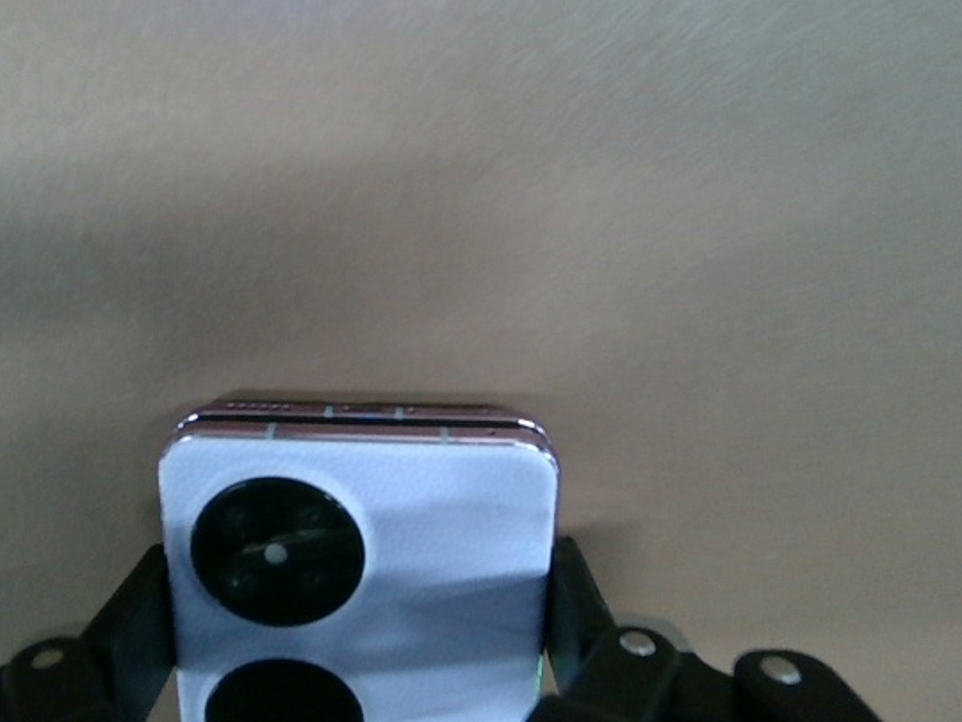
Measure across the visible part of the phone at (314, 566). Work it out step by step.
True size: about 7.1 cm
Edge pixels: (170, 566), (547, 566)
Size in the image = 547 - 170 = 377 px
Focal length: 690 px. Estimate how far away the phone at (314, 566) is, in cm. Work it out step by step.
Depth = focal length * true size / size in the image = 690 * 7.1 / 377 = 13.0 cm
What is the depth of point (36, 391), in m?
0.133
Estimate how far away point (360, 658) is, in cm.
13.4
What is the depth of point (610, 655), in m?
0.105
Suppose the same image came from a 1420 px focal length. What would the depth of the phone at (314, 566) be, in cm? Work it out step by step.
Depth = focal length * true size / size in the image = 1420 * 7.1 / 377 = 26.7 cm
